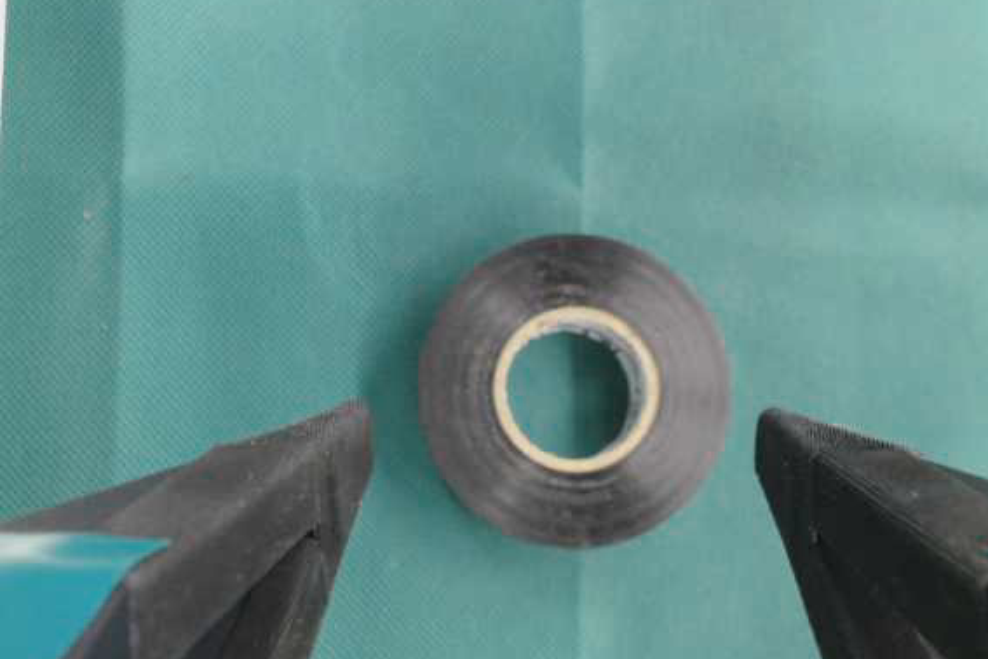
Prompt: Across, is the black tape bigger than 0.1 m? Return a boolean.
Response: false

